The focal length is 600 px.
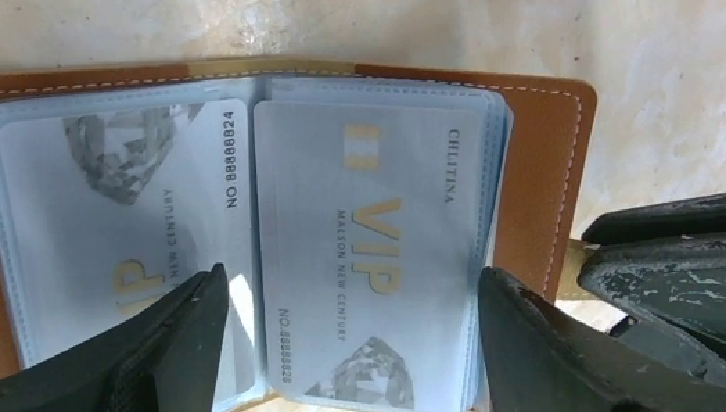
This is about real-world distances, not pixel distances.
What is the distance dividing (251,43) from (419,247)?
2.59 inches

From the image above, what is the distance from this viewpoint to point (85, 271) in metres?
0.136

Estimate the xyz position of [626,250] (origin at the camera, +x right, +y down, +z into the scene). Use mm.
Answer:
(64, 11, 145)

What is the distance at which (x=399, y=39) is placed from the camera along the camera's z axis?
170 mm

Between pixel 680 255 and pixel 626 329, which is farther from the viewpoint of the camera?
pixel 626 329

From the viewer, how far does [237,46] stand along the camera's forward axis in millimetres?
147

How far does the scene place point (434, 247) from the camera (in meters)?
0.151

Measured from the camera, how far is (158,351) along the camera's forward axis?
0.313ft

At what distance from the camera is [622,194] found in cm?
25.0

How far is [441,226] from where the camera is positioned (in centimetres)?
14.8

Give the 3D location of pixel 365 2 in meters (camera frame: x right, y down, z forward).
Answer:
(0.000, -0.055, 0.161)

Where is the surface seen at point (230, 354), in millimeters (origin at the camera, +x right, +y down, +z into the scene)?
(-37, 41, 164)

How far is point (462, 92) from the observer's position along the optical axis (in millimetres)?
137

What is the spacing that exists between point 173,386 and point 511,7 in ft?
0.488

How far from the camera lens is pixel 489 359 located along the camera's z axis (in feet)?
0.441

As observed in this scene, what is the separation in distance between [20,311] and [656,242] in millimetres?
148

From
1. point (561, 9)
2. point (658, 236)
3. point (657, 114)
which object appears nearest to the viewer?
point (658, 236)

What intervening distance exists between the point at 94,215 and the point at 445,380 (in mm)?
99

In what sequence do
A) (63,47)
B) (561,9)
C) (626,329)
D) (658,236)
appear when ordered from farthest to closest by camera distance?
(626,329), (561,9), (658,236), (63,47)

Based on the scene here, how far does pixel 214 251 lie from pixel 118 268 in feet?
0.076

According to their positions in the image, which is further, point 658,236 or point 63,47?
point 658,236

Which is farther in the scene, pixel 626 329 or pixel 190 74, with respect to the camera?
pixel 626 329
